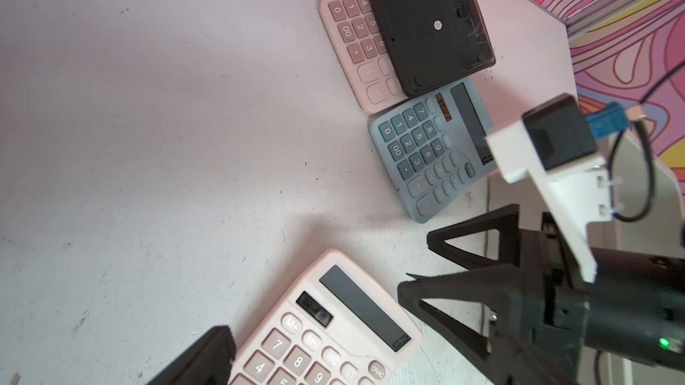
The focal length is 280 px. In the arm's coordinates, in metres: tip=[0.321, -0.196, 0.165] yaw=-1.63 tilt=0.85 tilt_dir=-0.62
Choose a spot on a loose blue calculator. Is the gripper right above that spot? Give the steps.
Loose blue calculator: pixel (429, 153)
Going straight down, the gripper lands at: (261, 291)
Gap right in the picture: about 0.168 m
Gap up in the picture: about 0.129 m
Picture right, in the arm's axes = (cos(yaw), sin(yaw)) = (cos(-1.63), sin(-1.63)) = (-0.059, -0.998)
Picture up, in the arm's axes = (-sin(yaw), cos(yaw)) = (0.998, -0.059)
Move = gap right * picture right + gap up * picture up = 0.168 * (-0.059, -0.998) + 0.129 * (0.998, -0.059) = (0.119, -0.175) m
Goal = tip + move = (0.321, -0.196) + (0.119, -0.175) = (0.440, -0.371) m
Length of the move = sqrt(0.119^2 + (-0.175)^2) = 0.212 m
Lined up (within 0.02 m)? 0.212 >= 0.02, so no
